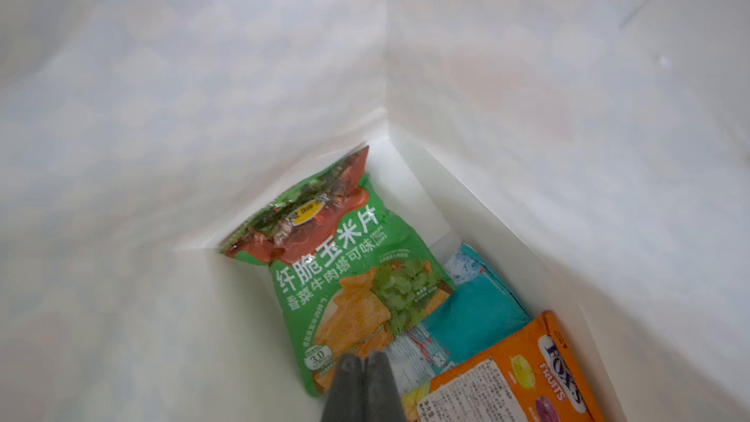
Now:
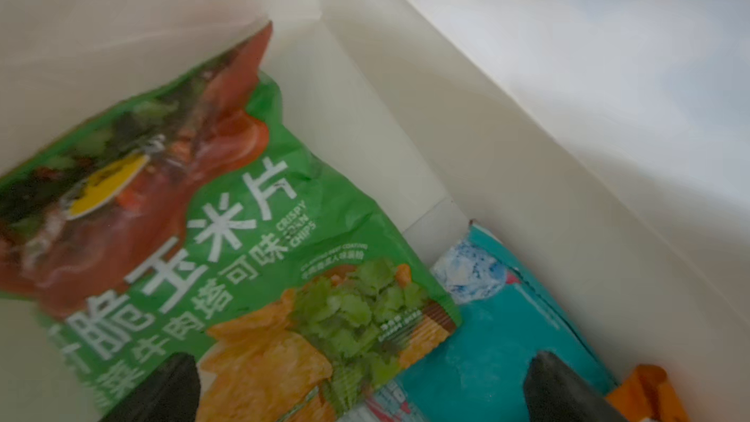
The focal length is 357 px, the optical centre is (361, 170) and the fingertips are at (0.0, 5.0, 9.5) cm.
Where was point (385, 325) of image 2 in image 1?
[418, 292]
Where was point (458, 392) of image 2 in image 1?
[455, 327]
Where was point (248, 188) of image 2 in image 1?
[359, 218]
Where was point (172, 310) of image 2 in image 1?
[328, 266]
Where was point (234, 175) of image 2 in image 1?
[354, 212]
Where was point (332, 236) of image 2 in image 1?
[394, 243]
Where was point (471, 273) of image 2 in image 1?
[462, 268]
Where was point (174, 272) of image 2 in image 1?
[330, 250]
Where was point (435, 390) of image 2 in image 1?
[444, 327]
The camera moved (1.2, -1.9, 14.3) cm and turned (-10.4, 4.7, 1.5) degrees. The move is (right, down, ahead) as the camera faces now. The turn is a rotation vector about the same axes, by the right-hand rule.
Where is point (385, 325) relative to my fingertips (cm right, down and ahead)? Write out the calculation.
Same point in image 1: (418, 292)
Lens distortion: small
Without the rotation = (418, 292) rotated by (10.4, -4.7, -1.5) degrees = (389, 221)
Shift in y = 221 - 325 = -104 px
Pixels from centre = 221 - 170 = 51 px
Depth = (focal length * move down - pixels from centre * move ahead) / shift = (357 * (-1.9) - 51 * 14.3) / (-104) = (-678.3 - 729.3) / (-104) = -1407.6 / (-104) = 13.5 cm
Right of the camera: about 0.9 cm
Down from the camera: about 5.5 cm
From the fingertips = (right, down, depth) - fingertips = (0.9, 5.5, 13.5) - (0.0, 5.0, 9.5) = (0.9, 0.5, 4.0) cm
Is that point where the fingertips would close? no
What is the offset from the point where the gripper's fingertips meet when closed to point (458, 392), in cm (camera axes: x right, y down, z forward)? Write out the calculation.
Same point in image 1: (455, 327)
Lens distortion: small
Without the rotation = (455, 327) rotated by (10.4, -4.7, -1.5) degrees = (423, 251)
Shift in y = 251 - 392 = -141 px
Pixels from centre = 251 - 170 = 81 px
Depth = (focal length * move down - pixels from centre * move ahead) / shift = (357 * (-1.9) - 81 * 14.3) / (-141) = (-678.3 - 1158.3) / (-141) = -1836.6 / (-141) = 13.0 cm
Right of the camera: about 3.5 cm
Down from the camera: about 7.6 cm
From the fingertips = (right, down, depth) - fingertips = (3.5, 7.6, 13.0) - (0.0, 5.0, 9.5) = (3.5, 2.6, 3.5) cm
Is that point where the fingertips would close? no
